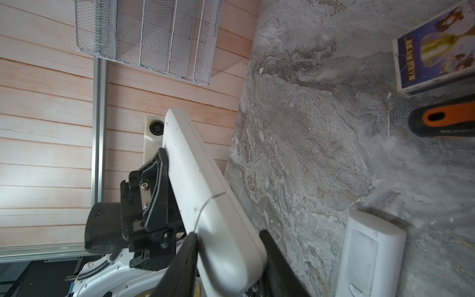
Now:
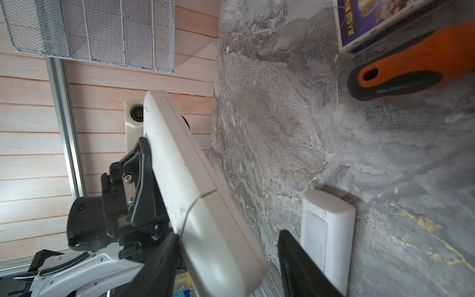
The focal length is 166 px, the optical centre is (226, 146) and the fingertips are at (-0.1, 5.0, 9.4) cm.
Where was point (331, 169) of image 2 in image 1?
[378, 194]
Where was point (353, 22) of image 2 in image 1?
[414, 69]
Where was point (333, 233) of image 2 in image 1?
[383, 253]
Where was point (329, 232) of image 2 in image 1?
[379, 252]
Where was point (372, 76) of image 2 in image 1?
[438, 118]
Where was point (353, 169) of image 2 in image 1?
[404, 196]
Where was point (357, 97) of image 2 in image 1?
[418, 133]
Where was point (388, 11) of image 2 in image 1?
[452, 66]
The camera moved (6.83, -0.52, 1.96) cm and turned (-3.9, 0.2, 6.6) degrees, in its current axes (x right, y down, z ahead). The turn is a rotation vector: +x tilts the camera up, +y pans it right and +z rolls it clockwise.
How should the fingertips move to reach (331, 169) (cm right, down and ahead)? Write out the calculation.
In image 1: (378, 194)
Lens distortion: small
With the camera's turn undone = (378, 194) rotated by (3.9, -0.2, -6.6) degrees = (379, 165)
Shift in x = 379 - 331 = 48 px
Pixels from centre = 379 - 226 = 153 px
Depth = (focal length * move right - pixels from centre * move ahead) / shift = (166 * 6.83 - 153 * 1.96) / 48 = (1133.78 - 299.88) / 48 = 833.9 / 48 = 17.4 cm
Right of the camera = (x - centre x) * depth / focal length = (331 - 226) * 17.4 / 166 = 11.0 cm
Down from the camera = (y - centre y) * depth / focal length = (169 - 146) * 17.4 / 166 = 2.4 cm
From the fingertips = (right, down, depth) - fingertips = (11.0, 2.4, 17.4) - (-0.1, 5.0, 9.4) = (11.1, -2.6, 8.0) cm
Between the fingers? no
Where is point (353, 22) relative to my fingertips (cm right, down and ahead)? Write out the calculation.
In image 1: (414, 69)
Lens distortion: small
With the camera's turn undone = (414, 69) rotated by (3.9, -0.2, -6.6) degrees = (409, 33)
Shift in x = 409 - 353 = 56 px
Pixels from centre = 409 - 226 = 183 px
Depth = (focal length * move right - pixels from centre * move ahead) / shift = (166 * 6.83 - 183 * 1.96) / 56 = (1133.78 - 358.68) / 56 = 775.1 / 56 = 13.8 cm
Right of the camera ≈ 10.6 cm
Down from the camera ≈ -9.7 cm
From the fingertips = (right, down, depth) - fingertips = (10.6, -9.7, 13.8) - (-0.1, 5.0, 9.4) = (10.7, -14.7, 4.4) cm
Between the fingers? no
